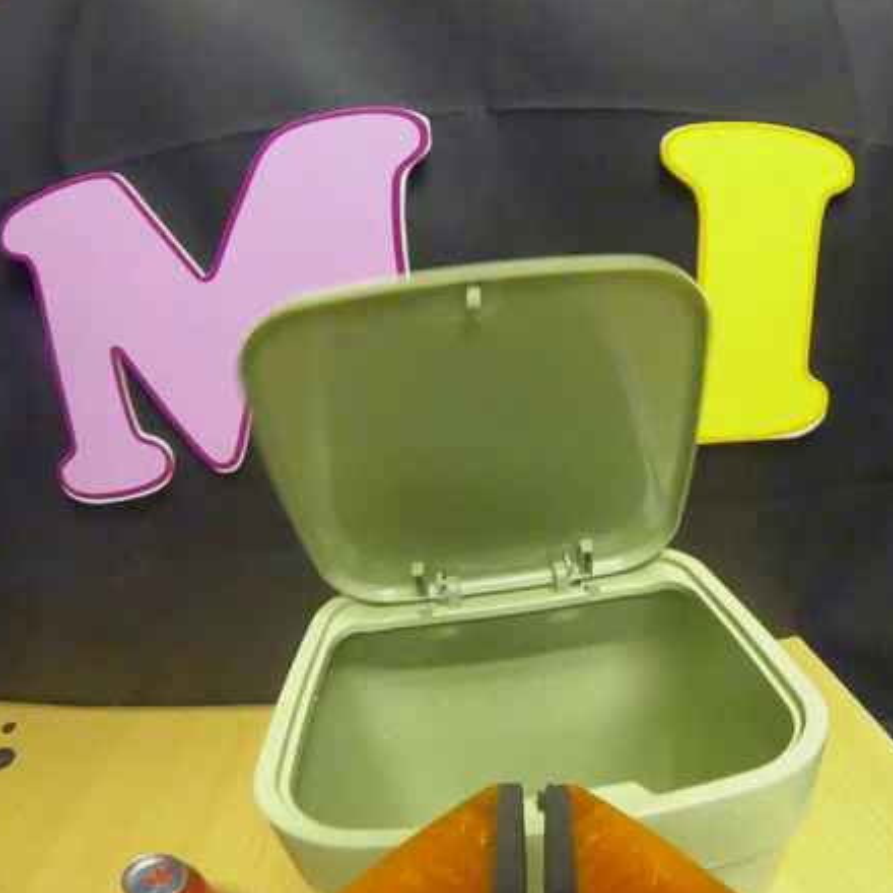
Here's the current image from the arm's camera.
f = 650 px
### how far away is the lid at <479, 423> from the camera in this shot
28.3 cm

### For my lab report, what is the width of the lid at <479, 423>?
20.2 cm

